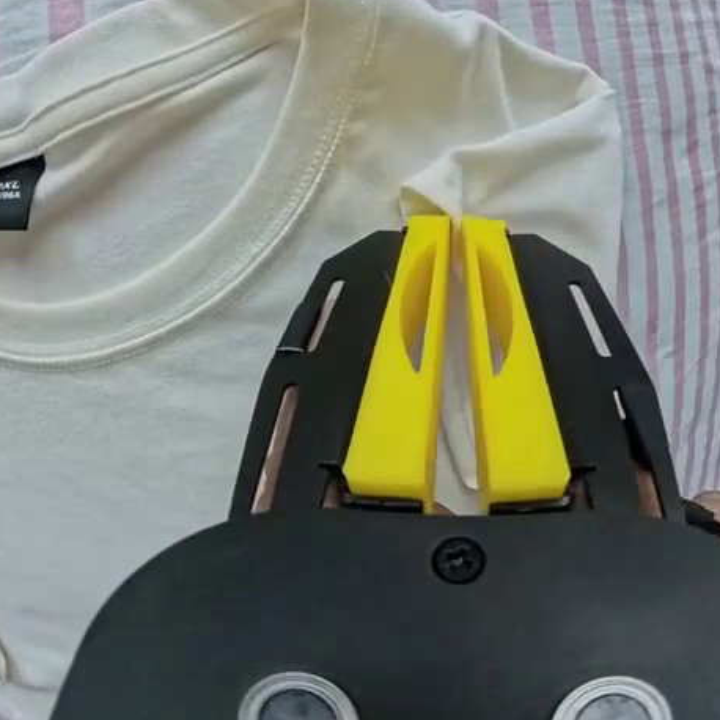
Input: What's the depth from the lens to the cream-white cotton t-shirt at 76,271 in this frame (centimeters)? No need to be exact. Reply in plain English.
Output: The estimated depth of the cream-white cotton t-shirt at 76,271 from the camera is 15 centimeters.
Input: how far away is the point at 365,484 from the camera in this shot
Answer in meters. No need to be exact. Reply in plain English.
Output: In camera coordinates, the point at 365,484 has a depth of 0.07 meters.
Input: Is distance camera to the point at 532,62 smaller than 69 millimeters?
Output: no
